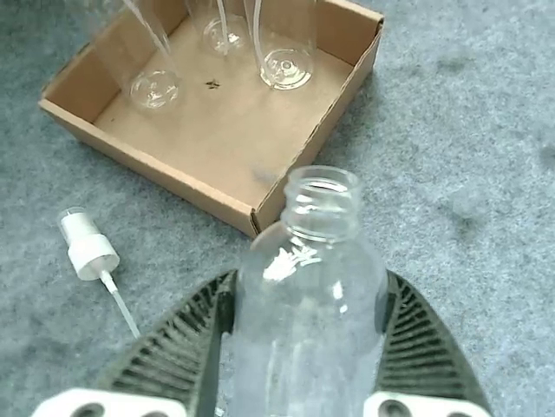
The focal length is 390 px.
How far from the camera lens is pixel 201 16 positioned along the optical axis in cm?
28.3

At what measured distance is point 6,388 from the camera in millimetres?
209

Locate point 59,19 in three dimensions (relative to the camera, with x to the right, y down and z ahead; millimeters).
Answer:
(-183, -152, 313)

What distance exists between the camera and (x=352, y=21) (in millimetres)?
244

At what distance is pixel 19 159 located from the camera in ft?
0.87

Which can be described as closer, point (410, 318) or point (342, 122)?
point (410, 318)

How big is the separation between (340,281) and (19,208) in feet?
0.77

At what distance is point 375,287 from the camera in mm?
112

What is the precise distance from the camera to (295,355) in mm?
107

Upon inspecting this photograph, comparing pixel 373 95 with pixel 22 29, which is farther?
pixel 22 29

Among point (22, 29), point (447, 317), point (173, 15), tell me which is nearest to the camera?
point (447, 317)

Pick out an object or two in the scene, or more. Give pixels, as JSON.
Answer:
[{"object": "open-necked clear plastic bottle", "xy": [317, 213]}]

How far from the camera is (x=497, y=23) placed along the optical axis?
279mm

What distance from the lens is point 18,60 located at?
0.984 ft

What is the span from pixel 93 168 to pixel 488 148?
25.2 cm

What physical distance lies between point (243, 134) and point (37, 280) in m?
0.15

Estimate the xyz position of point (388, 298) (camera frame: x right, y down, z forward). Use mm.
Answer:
(30, 26, 114)

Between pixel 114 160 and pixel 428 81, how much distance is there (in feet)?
0.70
